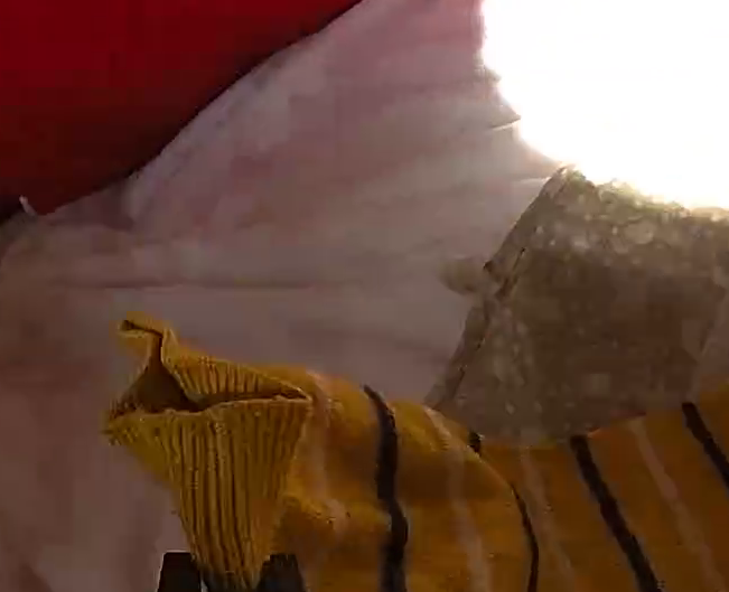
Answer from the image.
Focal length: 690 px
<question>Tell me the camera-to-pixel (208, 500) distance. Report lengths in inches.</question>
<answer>4.8 in</answer>
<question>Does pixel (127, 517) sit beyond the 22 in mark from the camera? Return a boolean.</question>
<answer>false</answer>
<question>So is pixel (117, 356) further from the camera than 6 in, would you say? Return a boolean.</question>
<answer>true</answer>
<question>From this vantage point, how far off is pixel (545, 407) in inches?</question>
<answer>9.4 in</answer>
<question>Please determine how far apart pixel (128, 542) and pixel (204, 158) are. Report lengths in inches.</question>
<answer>11.0 in</answer>
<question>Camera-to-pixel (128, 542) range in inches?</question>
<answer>10.8 in</answer>
